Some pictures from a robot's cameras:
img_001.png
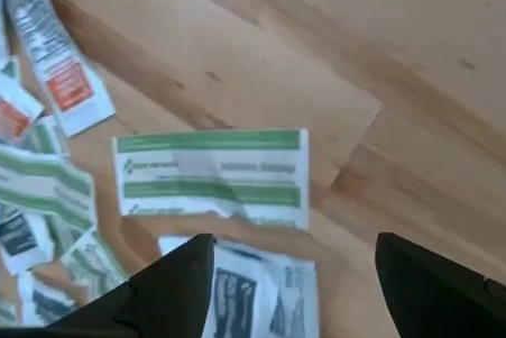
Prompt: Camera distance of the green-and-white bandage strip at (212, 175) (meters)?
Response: About 0.142m

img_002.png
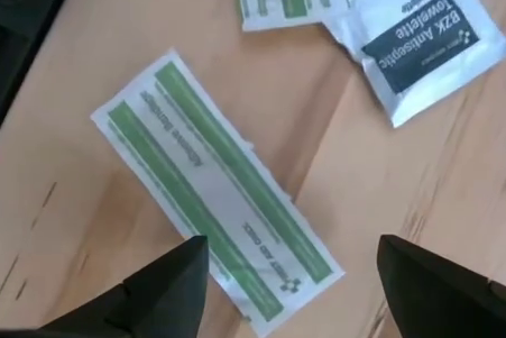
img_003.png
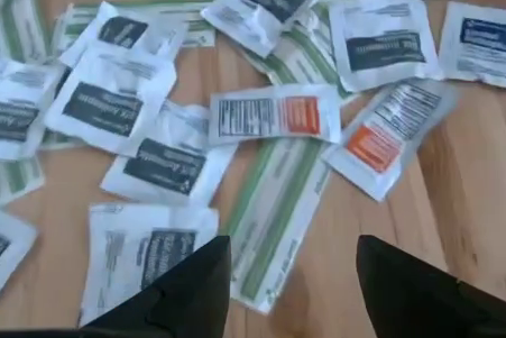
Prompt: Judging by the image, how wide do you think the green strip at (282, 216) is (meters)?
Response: About 0.033m

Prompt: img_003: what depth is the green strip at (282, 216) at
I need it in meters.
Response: About 0.156m

